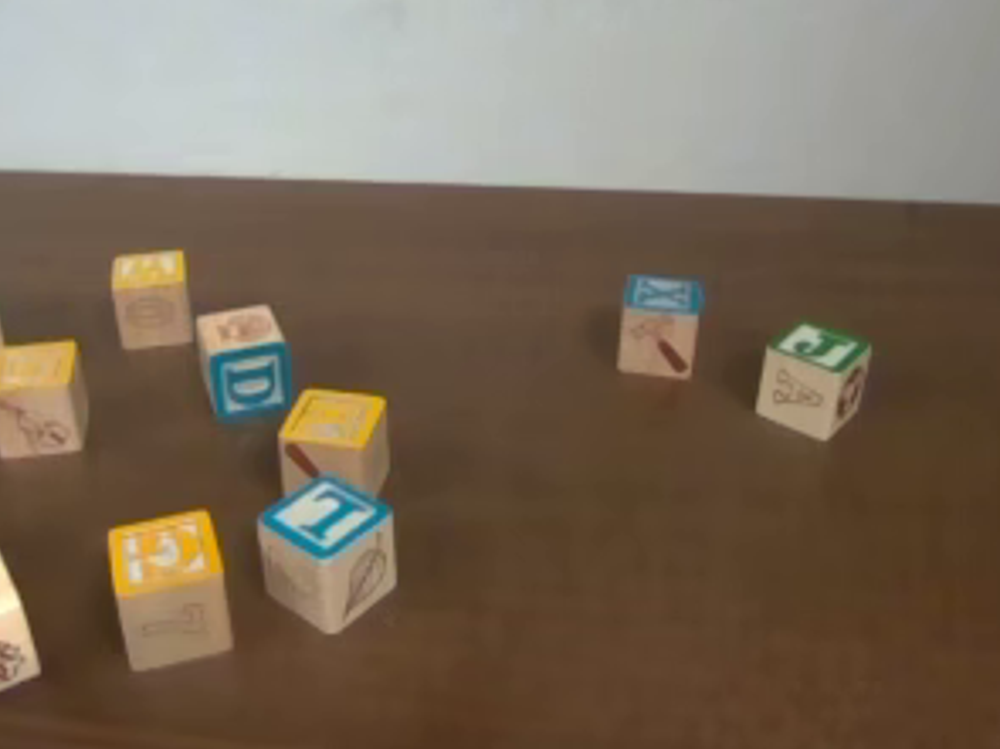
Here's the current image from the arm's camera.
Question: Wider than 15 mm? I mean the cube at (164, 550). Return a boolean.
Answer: true

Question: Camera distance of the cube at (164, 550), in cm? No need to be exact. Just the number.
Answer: 32

